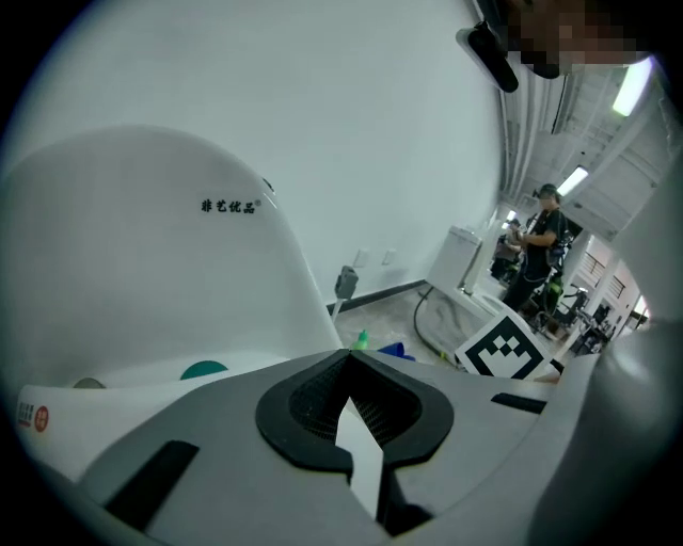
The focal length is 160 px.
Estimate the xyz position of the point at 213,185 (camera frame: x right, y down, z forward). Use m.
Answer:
(-0.104, -0.070, 0.098)

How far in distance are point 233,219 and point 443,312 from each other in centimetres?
107.9

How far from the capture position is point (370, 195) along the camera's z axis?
0.613 metres

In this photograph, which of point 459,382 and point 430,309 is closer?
point 459,382

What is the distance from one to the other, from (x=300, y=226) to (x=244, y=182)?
403 mm

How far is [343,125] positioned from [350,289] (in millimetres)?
518

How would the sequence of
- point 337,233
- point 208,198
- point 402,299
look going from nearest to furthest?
point 208,198 < point 337,233 < point 402,299

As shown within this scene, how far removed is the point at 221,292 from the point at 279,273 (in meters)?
0.055

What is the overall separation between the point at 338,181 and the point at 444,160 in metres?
0.792

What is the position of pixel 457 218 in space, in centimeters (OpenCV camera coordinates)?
(107.7, -52.8, 132.0)

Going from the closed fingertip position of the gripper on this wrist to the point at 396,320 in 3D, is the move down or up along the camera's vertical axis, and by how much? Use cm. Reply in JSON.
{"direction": "down", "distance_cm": 26.2}

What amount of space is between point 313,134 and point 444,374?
0.540m

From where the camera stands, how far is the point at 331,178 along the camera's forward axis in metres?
0.474

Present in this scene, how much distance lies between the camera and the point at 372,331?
873 mm

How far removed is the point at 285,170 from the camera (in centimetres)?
37.7

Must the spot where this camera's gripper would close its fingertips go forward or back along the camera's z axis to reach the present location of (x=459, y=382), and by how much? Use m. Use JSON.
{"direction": "back", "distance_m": 0.053}

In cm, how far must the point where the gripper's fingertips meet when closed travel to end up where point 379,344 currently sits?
78.2

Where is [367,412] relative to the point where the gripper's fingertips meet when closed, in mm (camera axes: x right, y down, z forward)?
(6, 32, -30)

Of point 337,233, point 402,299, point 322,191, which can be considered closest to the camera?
point 322,191

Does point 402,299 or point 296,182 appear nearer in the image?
point 296,182

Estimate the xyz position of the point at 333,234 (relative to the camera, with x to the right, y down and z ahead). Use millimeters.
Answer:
(-43, -150, 606)

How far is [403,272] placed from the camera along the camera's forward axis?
46.82 inches

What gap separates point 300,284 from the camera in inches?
5.96

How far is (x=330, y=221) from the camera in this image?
567 mm

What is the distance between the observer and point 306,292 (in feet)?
0.505

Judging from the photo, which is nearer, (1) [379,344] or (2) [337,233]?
(2) [337,233]

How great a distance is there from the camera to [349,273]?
0.501 meters
